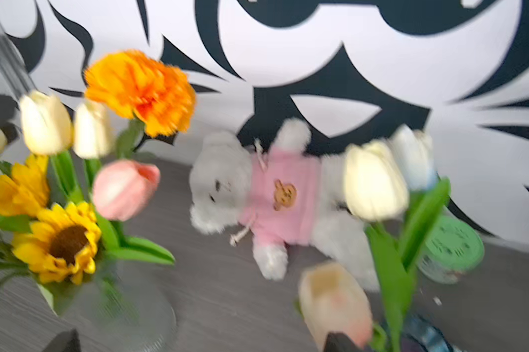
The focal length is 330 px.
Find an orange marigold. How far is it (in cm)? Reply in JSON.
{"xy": [147, 89], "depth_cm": 22.3}
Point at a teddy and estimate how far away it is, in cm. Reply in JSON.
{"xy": [276, 191], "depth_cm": 47.0}
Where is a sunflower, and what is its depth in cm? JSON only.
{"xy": [57, 249], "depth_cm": 26.5}
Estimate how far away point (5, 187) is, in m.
0.270
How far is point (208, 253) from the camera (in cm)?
51.5
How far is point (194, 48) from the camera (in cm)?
49.3
